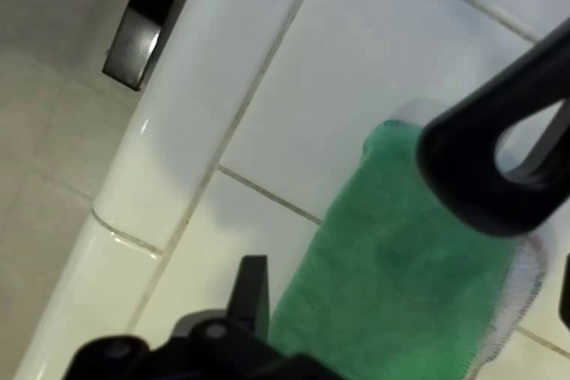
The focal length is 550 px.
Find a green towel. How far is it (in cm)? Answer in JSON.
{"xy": [387, 304], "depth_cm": 24.7}
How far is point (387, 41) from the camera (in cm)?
22.7
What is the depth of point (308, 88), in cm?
23.3
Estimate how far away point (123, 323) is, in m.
0.268
